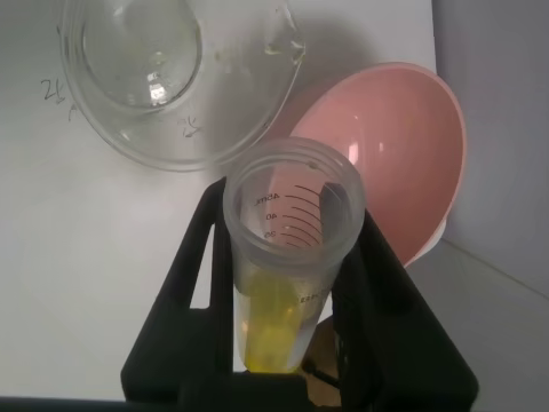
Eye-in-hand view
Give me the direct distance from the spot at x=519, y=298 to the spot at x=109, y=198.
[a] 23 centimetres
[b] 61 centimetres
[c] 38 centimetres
[c] 38 centimetres
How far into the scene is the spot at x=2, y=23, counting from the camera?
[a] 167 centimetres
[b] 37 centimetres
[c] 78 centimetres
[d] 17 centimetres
[d] 17 centimetres
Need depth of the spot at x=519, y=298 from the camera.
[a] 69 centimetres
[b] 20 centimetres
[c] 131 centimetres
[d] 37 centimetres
[d] 37 centimetres
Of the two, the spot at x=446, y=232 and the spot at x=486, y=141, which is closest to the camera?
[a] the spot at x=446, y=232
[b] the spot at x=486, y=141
[b] the spot at x=486, y=141
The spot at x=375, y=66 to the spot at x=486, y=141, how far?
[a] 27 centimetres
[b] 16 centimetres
[b] 16 centimetres
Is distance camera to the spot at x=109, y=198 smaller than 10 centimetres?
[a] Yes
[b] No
[b] No
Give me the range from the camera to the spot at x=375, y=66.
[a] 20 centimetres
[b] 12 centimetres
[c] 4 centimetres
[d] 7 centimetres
[a] 20 centimetres
